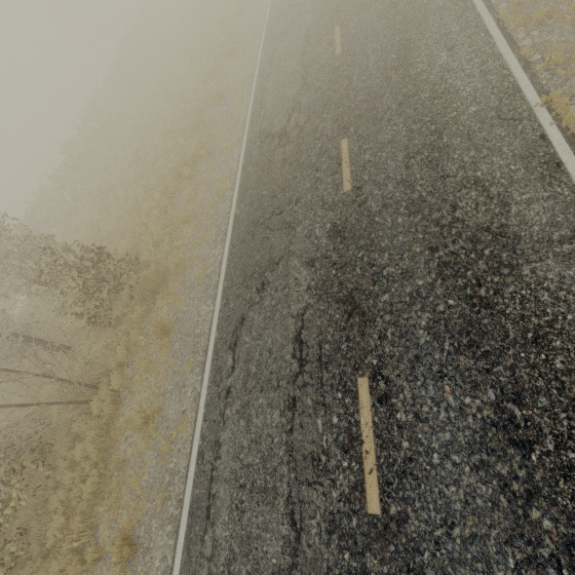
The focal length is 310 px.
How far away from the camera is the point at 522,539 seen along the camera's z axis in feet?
11.2

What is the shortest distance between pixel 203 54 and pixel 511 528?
22.3 meters

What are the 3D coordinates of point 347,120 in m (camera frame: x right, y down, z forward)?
(1.56, -4.36, 7.98)

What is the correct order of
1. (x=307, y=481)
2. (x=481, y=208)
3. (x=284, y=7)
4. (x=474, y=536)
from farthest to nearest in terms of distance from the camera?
(x=284, y=7) → (x=481, y=208) → (x=307, y=481) → (x=474, y=536)

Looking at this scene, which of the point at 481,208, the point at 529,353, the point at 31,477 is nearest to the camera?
the point at 529,353

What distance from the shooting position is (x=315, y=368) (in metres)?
5.55

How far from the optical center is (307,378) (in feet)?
18.2

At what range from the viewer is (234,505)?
5370 mm

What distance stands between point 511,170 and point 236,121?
10041mm

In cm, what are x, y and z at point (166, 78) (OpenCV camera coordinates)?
(-748, -1292, 1900)

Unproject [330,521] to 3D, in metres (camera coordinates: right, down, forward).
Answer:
(0.61, 3.27, 4.45)

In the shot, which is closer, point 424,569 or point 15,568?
point 424,569

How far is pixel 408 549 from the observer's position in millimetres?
3878

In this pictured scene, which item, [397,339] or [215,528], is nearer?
[397,339]

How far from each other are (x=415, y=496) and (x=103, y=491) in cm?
714

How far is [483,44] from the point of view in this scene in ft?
22.1

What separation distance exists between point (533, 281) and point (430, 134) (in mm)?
3762

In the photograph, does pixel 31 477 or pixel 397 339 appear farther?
pixel 31 477

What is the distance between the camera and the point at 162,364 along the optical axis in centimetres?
827

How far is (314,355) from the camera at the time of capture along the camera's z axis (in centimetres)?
567

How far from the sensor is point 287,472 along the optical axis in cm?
508

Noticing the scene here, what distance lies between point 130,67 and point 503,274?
29186 mm
